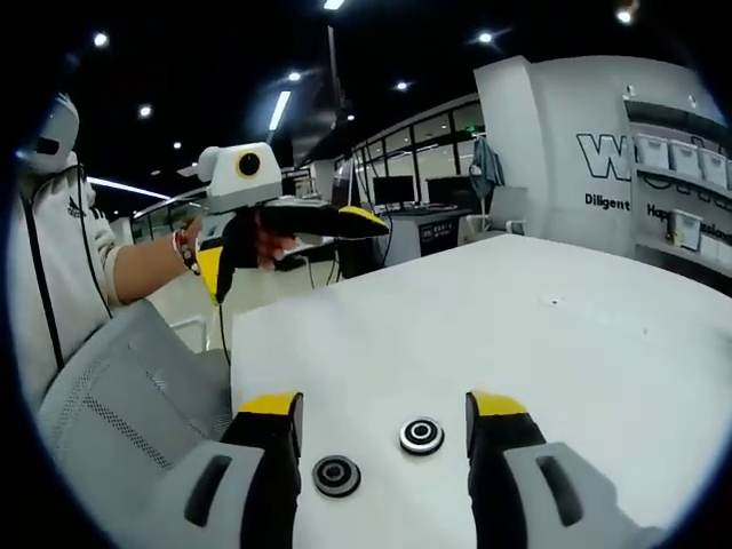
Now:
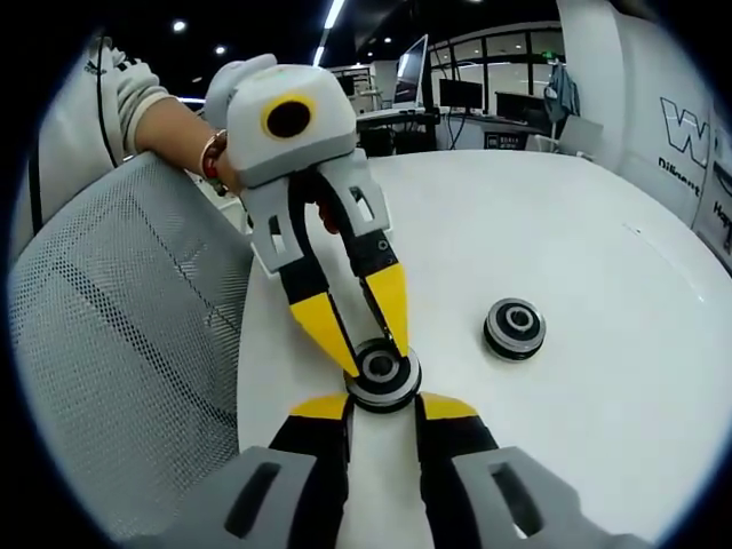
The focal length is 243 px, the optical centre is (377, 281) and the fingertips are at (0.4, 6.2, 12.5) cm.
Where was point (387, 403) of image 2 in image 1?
[339, 491]
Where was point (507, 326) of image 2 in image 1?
[412, 438]
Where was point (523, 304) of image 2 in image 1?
[425, 420]
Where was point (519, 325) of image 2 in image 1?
[421, 435]
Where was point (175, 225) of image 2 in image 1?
[169, 374]
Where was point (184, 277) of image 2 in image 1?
[185, 416]
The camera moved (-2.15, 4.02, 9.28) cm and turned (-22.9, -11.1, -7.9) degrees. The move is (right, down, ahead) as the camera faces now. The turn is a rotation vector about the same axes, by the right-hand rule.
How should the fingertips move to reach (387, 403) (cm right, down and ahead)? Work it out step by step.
In image 1: (339, 491)
Lens distortion: too large to triangulate
Depth ≈ 11.1 cm
Right of the camera ≈ 0.5 cm
Down from the camera ≈ 6.1 cm
Offset = (right, down, depth) − fingertips = (0.5, 6.1, 11.1) − (0.4, 6.2, 12.5) = (0.1, -0.1, -1.4) cm
Between the fingers? yes
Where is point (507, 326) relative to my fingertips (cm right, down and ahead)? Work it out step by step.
In image 1: (412, 438)
Lens distortion: too large to triangulate
Depth ≈ 13.1 cm
Right of the camera ≈ 7.8 cm
Down from the camera ≈ 2.7 cm
Offset = (right, down, depth) − fingertips = (7.8, 2.7, 13.1) − (0.4, 6.2, 12.5) = (7.4, -3.5, 0.6) cm
Between the fingers? no
